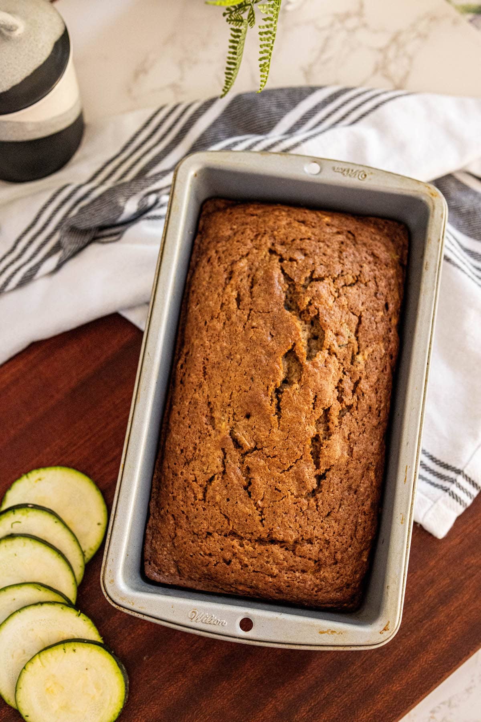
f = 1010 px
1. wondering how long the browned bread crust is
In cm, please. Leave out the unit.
21.2
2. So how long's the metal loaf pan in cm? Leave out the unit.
26.2
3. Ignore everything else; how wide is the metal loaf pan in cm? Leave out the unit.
15.4
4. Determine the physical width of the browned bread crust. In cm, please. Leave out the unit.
11.9
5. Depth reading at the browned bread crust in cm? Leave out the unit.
54.2
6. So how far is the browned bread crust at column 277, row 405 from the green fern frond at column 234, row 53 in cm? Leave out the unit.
18.9
